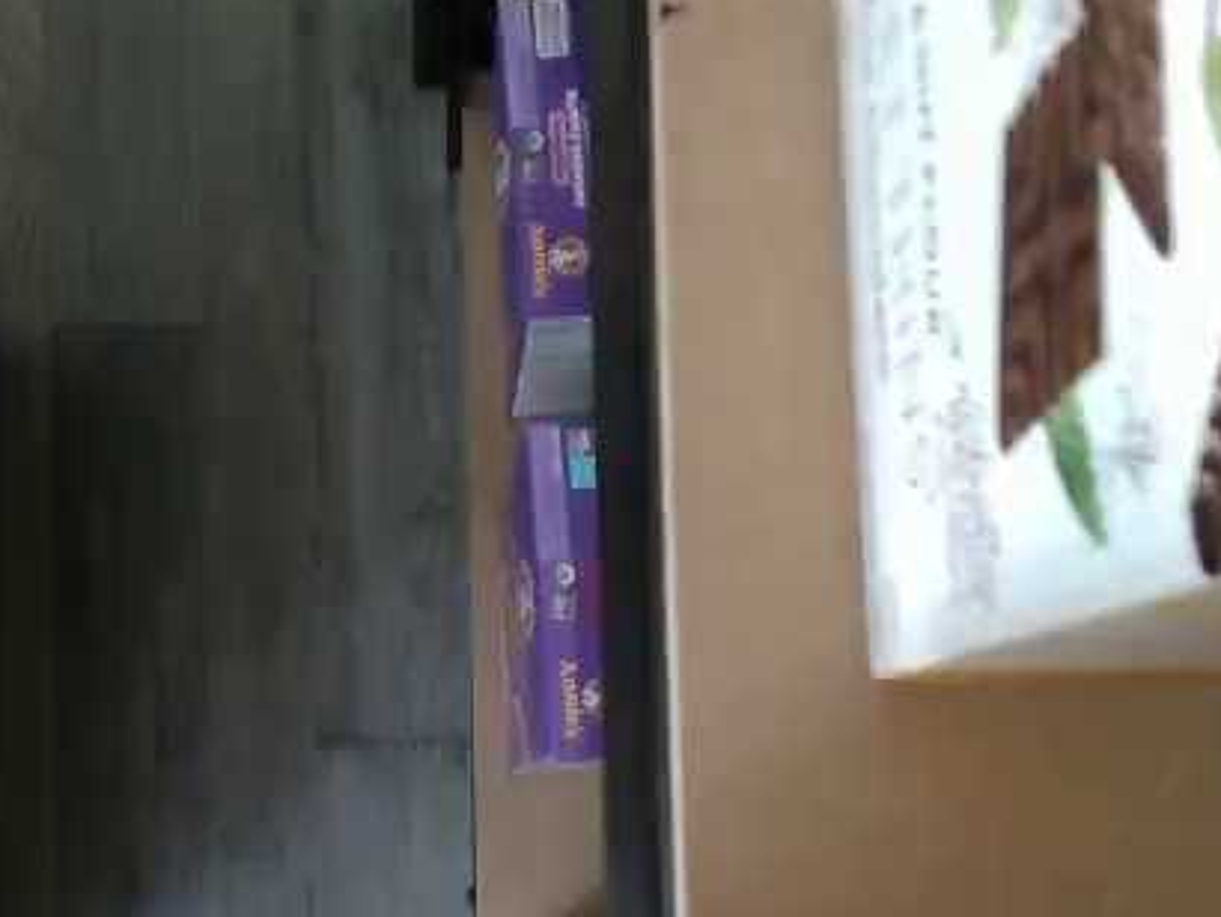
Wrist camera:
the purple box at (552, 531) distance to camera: 726mm
